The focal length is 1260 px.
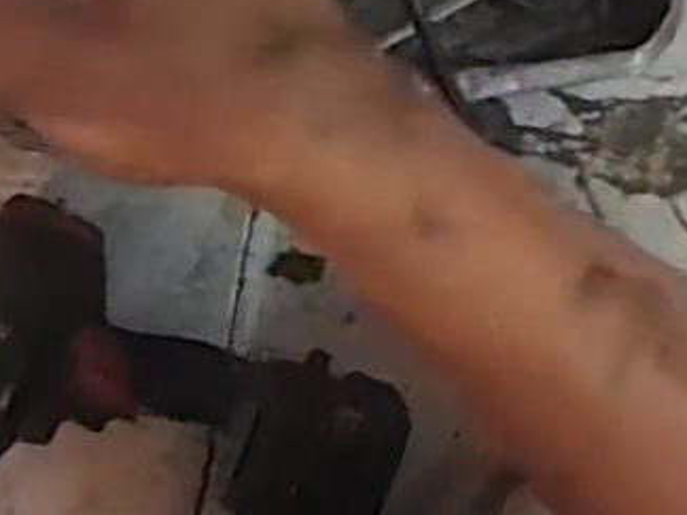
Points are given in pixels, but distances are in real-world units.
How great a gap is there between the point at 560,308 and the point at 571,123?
45.6 cm

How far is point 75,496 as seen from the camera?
720 millimetres

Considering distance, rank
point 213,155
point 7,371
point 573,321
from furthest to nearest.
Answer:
point 7,371 > point 573,321 > point 213,155

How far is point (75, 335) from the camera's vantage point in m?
0.678

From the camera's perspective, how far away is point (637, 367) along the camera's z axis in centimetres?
30.3

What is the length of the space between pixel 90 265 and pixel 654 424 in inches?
16.92

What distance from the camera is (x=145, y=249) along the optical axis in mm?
742

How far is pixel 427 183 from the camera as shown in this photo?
28.1 centimetres

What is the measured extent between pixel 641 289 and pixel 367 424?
0.379 metres

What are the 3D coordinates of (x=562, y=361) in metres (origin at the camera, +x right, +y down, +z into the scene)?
(0.051, 0.024, 0.297)

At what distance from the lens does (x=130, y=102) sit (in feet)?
0.826

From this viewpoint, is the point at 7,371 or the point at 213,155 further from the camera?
the point at 7,371

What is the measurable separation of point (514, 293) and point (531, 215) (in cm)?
1.9

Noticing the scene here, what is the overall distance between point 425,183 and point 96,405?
0.453m

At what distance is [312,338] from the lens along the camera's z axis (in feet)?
2.385

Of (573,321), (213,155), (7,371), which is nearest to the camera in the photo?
(213,155)

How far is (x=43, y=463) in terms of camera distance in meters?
0.705

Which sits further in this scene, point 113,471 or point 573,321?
point 113,471

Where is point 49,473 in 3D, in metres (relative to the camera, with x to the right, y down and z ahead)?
(-0.168, 0.124, 0.710)

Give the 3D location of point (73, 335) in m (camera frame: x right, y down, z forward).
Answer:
(-0.147, 0.043, 0.678)

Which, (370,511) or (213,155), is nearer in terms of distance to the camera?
(213,155)

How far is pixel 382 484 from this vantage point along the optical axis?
0.687m

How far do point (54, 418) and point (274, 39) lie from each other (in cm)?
47.6
